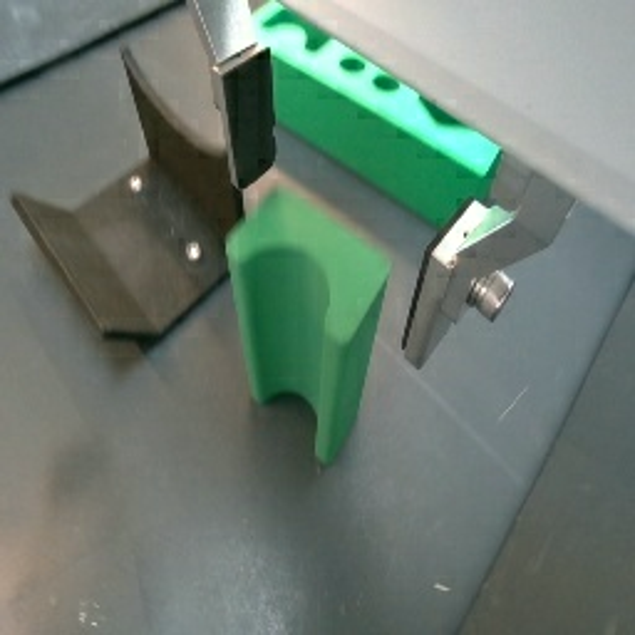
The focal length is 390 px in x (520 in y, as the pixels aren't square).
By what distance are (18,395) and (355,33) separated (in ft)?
0.835

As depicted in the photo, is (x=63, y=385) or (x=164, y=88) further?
(x=164, y=88)

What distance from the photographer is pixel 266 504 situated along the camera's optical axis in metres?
0.209

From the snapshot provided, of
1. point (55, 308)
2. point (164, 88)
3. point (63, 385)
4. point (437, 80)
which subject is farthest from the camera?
point (164, 88)

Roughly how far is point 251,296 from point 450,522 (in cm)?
14.0

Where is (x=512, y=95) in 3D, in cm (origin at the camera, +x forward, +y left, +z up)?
(6.7, -3.5, 2.9)

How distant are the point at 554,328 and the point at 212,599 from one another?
24.8 cm

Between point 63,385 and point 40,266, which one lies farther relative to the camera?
point 40,266

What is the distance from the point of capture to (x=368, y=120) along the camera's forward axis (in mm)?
291

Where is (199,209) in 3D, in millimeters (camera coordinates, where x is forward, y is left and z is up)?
(291, 83, 61)

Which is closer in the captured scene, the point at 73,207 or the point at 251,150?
the point at 251,150

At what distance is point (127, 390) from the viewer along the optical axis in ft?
0.777

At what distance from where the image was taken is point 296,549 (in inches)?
7.86

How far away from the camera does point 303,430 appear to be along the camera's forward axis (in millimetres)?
228

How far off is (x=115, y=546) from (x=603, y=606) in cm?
22.2

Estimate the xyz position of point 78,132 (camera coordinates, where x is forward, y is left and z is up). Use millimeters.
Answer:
(346, 209, 125)

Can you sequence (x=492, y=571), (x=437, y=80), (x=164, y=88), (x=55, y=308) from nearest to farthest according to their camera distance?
1. (x=437, y=80)
2. (x=492, y=571)
3. (x=55, y=308)
4. (x=164, y=88)

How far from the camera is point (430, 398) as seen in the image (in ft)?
0.781

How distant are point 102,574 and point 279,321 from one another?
13.1cm

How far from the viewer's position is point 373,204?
312 mm

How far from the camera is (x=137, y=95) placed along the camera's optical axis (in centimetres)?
28.0

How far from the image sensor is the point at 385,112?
0.282 metres

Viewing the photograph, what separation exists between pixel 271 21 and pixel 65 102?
0.670ft
